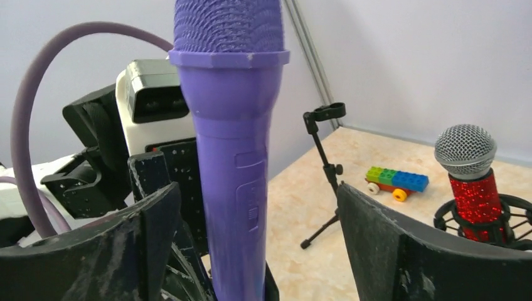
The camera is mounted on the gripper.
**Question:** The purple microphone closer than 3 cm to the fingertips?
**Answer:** No

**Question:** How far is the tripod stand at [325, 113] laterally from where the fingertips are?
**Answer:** Right 11.1 cm

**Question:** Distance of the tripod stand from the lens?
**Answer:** 48.2 cm

